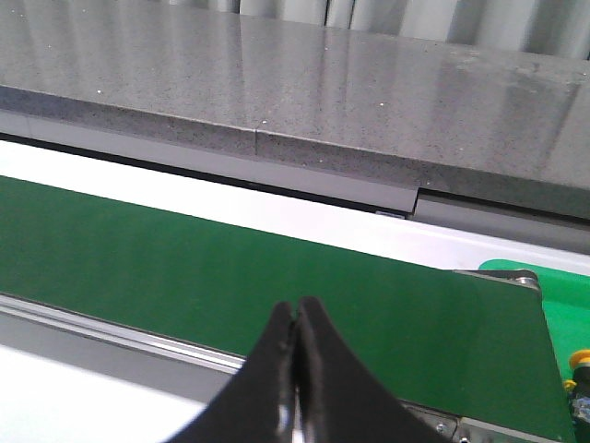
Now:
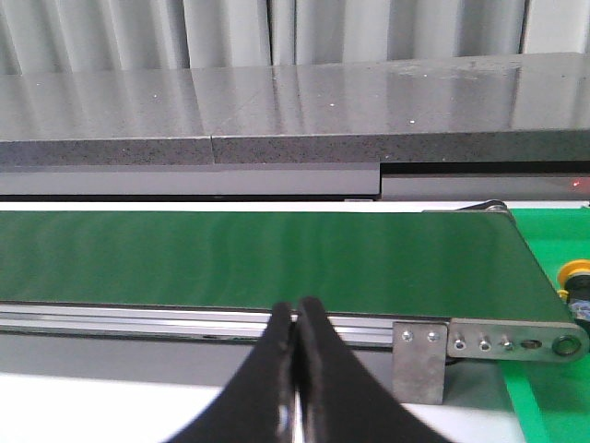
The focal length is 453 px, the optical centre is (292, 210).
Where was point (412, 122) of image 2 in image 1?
[461, 149]
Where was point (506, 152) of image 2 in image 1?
[549, 203]
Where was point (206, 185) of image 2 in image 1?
[243, 173]
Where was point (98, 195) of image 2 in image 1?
[136, 160]
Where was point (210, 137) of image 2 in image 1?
[255, 131]
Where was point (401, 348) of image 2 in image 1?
hidden
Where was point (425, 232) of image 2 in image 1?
[452, 299]
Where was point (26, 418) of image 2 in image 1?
[62, 413]
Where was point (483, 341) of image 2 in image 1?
[486, 442]
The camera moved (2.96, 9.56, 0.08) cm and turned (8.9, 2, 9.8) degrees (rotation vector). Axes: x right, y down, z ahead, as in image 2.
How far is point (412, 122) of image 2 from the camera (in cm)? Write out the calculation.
In image 1: (461, 149)
Lens distortion: small
Corrected for the turn = (461, 149) rotated by (-8.9, -2, -9.8) degrees = (435, 194)
Shift in y = 194 - 122 = 72 px
Pixels from centre = 194 - 210 = -16 px
Depth = (focal length × move down - pixels from centre × move ahead) / shift = (453 × 9.56 - (-16) × 0.08) / 72 = (4330.68 - (-1.28)) / 72 = 4331.96 / 72 = 60.2 cm
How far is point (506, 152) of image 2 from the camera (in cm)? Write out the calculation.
In image 1: (549, 203)
Lens distortion: small
Corrected for the turn = (549, 203) rotated by (-8.9, -2, -9.8) degrees = (530, 231)
Shift in y = 231 - 152 = 79 px
Pixels from centre = 231 - 210 = 21 px
Depth = (focal length × move down - pixels from centre × move ahead) / shift = (453 × 9.56 - 21 × 0.08) / 79 = (4330.68 - 1.68) / 79 = 4329 / 79 = 54.8 cm
